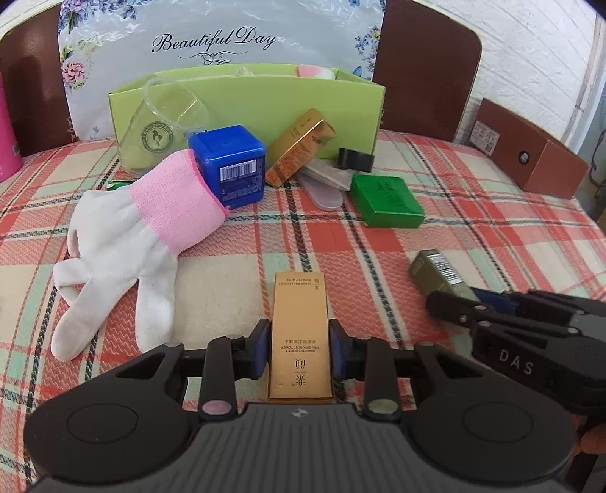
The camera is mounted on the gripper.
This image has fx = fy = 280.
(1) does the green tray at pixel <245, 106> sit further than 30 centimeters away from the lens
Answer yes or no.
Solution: No.
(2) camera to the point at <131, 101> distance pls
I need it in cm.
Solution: 20.1 centimeters.
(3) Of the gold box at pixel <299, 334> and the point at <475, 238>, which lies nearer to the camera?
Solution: The gold box at pixel <299, 334>.
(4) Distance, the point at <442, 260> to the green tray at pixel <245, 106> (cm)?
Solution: 22.0 centimeters.
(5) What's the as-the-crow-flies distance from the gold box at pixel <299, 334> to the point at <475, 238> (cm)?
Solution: 24.4 centimeters.
